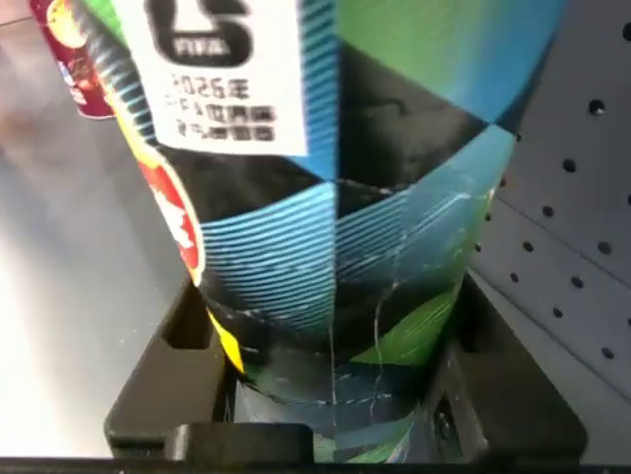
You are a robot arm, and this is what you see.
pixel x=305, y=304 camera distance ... 2.6 inches
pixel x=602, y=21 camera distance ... 5.9 inches
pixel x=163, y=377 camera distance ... 3.1 inches
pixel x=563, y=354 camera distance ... 8.5 inches
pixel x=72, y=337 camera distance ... 9.0 inches
